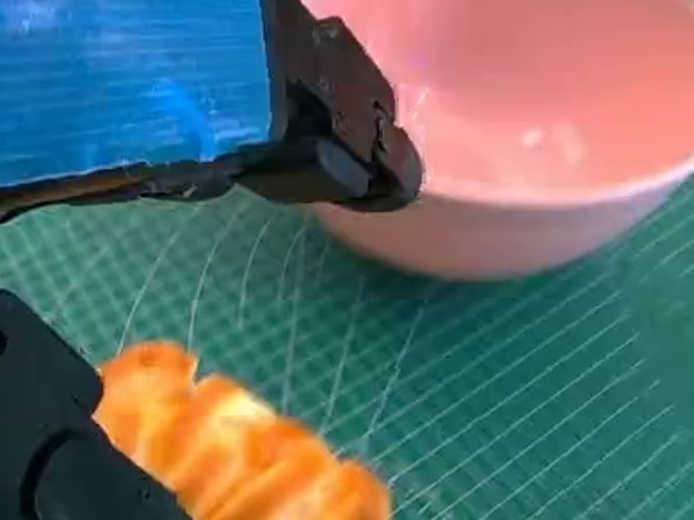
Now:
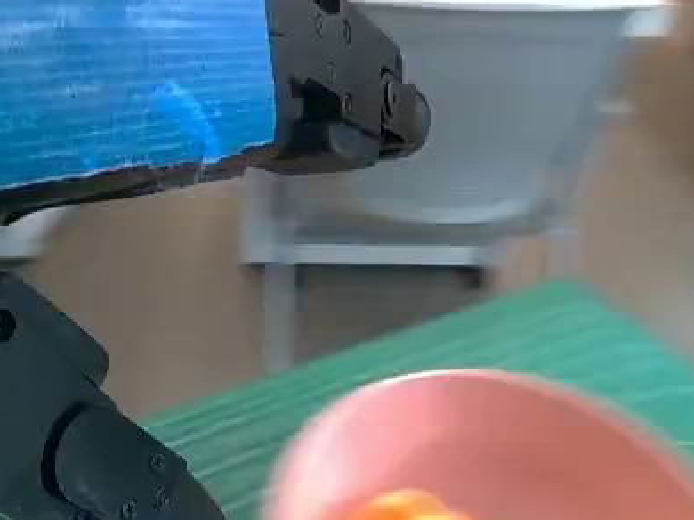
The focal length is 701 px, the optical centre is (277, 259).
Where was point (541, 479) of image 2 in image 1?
[483, 29]
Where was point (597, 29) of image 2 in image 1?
out of view
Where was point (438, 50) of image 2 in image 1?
out of view
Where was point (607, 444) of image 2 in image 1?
out of view
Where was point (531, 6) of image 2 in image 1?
out of view
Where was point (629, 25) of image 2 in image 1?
out of view
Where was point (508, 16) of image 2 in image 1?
out of view
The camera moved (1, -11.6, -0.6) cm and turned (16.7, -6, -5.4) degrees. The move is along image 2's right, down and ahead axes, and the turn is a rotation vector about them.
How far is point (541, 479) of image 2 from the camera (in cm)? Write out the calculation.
Match in image 1: (483, 29)
Lens distortion: small
With the camera's turn undone = (483, 29) rotated by (-16.7, 6, 5.4) degrees = (565, 260)
Parallax in y = 260 − 479 = -219 px
Pixels from centre = 260 − 259 = 1 px
Depth = (focal length × move down − pixels from centre × move ahead) ÷ parallax = (701 × (-11.6) − 1 × (-0.6)) ÷ (-219) = (-8131.6 − (-0.6)) ÷ (-219) = -8131 ÷ (-219) = 37.1 cm
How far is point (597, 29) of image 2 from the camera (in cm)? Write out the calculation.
Match in image 1: out of view, so can't triangulate
Estimated depth ≈ 89.8 cm
